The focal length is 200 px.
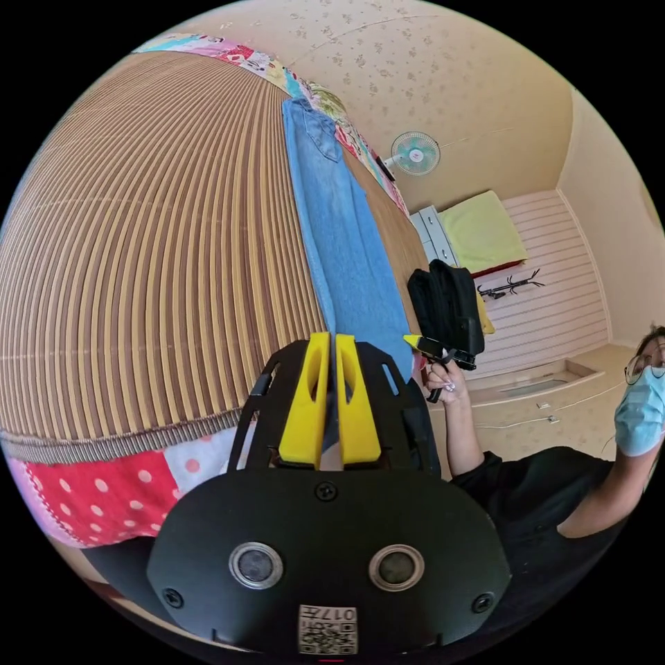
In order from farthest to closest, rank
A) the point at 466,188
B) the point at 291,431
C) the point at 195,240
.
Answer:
the point at 466,188, the point at 195,240, the point at 291,431

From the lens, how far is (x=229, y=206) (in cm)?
13.1

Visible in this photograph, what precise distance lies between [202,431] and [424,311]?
0.588 metres

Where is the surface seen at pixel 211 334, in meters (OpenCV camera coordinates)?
(-0.075, -0.003, 0.107)

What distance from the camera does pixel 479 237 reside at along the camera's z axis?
1.571 metres

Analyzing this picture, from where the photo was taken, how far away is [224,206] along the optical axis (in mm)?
127

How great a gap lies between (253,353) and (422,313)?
53.4 centimetres

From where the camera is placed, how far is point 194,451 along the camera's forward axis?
8.2 cm

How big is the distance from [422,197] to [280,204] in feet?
7.182

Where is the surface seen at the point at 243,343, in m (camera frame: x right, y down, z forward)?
(-0.060, 0.003, 0.122)

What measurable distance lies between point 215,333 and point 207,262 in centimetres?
5.1

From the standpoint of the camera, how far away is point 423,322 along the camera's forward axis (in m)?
0.556

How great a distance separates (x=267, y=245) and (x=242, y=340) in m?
0.090

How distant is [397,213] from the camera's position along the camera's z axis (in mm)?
809

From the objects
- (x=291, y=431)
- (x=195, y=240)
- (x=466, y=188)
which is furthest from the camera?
(x=466, y=188)

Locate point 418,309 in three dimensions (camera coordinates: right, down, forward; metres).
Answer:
(0.250, -0.089, 0.551)

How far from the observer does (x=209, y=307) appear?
0.356 ft

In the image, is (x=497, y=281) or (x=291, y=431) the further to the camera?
(x=497, y=281)

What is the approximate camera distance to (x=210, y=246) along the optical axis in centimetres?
11.5

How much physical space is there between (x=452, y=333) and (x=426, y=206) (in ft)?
6.623

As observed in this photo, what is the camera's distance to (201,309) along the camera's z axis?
10.4 cm

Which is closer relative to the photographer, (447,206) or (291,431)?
(291,431)

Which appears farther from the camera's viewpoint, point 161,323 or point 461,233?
point 461,233
